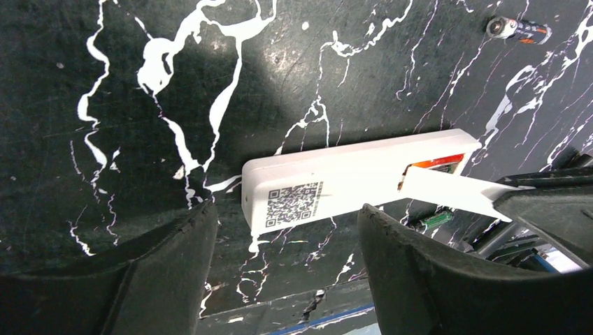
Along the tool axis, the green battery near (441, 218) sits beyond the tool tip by 6 cm.
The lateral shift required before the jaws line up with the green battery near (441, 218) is 13 cm to the right.
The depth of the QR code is 15 cm.
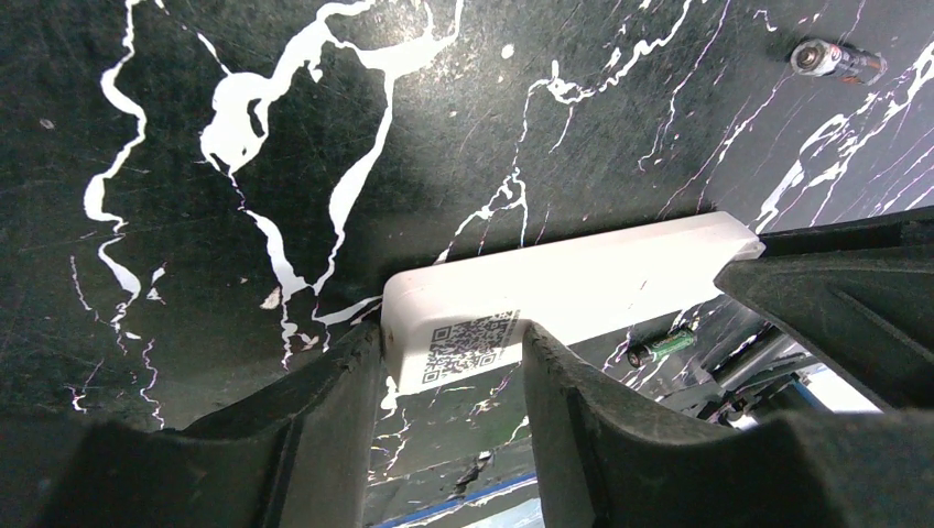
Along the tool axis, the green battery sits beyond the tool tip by 5 cm.
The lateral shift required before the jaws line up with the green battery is 11 cm to the right.
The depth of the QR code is 14 cm.
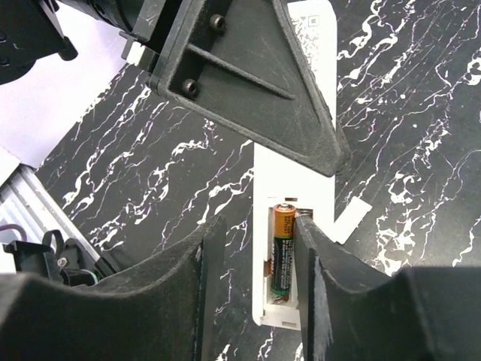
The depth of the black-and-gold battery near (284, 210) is 14 cm.
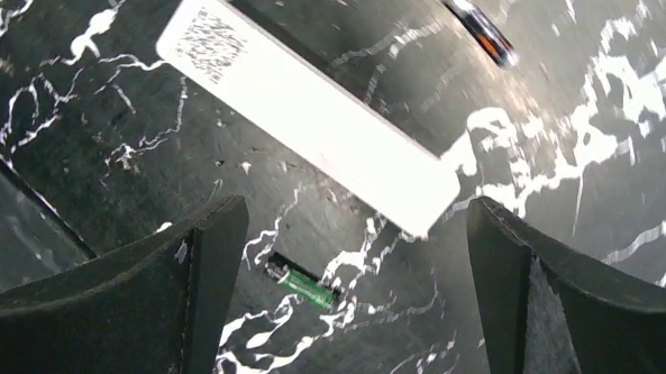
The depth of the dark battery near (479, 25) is 22 cm.
